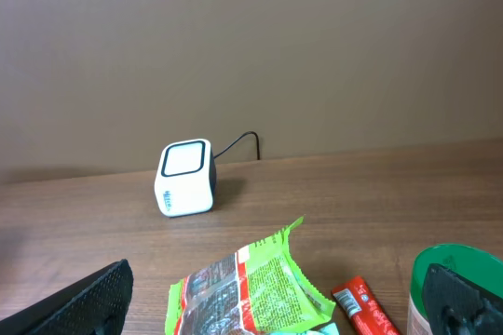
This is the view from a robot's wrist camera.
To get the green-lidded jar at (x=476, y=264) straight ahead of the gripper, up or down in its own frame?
down

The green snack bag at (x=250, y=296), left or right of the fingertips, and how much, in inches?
left by 0.9 inches

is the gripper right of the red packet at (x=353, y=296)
no

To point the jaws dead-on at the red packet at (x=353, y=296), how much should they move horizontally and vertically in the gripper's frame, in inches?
right by 2.8 inches, down by 6.4 inches

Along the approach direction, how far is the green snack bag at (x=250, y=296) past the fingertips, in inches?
roughly 4.4 inches

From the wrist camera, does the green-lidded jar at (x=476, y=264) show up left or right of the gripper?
right

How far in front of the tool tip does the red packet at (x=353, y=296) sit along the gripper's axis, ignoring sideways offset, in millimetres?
roughly 140 millimetres

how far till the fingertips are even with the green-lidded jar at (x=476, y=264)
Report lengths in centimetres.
roughly 9.1 centimetres

